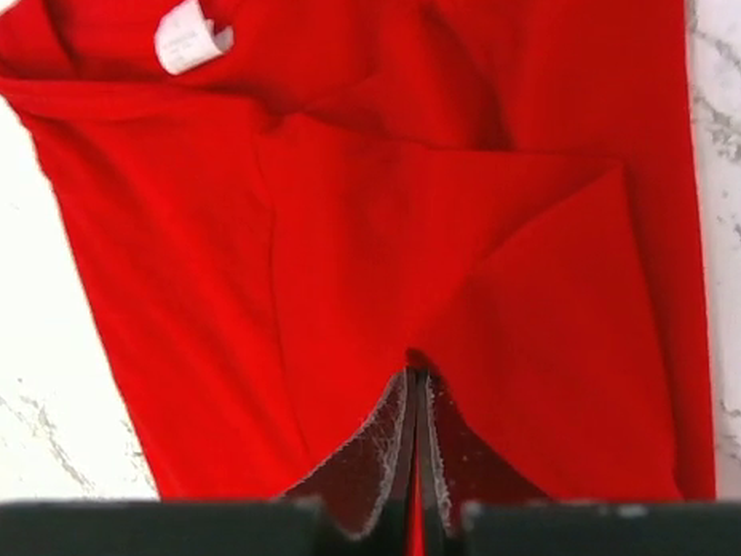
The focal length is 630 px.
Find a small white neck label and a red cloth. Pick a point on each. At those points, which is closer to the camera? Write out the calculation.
Small white neck label: at (189, 42), depth ≈ 20.5 cm
Red cloth: at (430, 158), depth ≈ 16.6 cm
Depths: 16.6 < 20.5
Closer to the camera: red cloth
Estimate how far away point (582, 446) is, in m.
0.171
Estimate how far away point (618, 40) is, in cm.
14.9
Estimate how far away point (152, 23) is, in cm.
21.7
